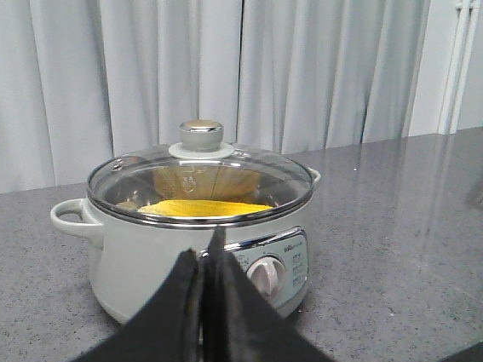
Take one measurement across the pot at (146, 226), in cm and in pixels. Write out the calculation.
True size ≈ 23.7 cm
Opposite edges: (56, 225), (310, 215)
Apparent size = sqrt((310 - 56)^2 + (225 - 215)^2) = 254 px
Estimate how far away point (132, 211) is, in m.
0.360
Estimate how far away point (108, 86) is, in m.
0.806
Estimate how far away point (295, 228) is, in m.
0.384
